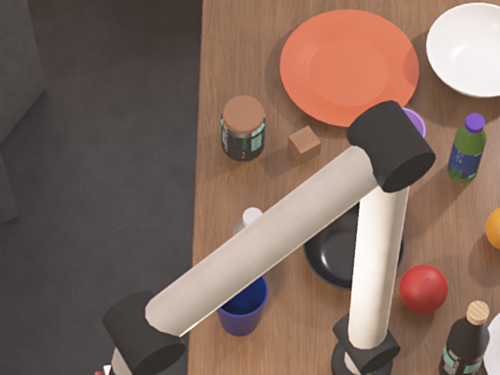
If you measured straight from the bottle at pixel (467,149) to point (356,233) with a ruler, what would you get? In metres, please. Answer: 0.23 meters
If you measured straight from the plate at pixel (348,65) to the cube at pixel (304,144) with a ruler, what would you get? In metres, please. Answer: 0.20 meters
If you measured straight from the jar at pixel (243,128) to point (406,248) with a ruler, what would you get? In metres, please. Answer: 0.33 meters
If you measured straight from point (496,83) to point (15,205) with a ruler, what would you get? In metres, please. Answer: 1.24 meters
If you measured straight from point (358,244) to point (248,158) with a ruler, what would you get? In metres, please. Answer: 0.60 meters
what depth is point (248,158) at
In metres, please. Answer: 2.49 meters
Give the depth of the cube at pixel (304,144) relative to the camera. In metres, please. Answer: 2.48 meters
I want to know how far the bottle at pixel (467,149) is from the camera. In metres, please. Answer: 2.39 meters
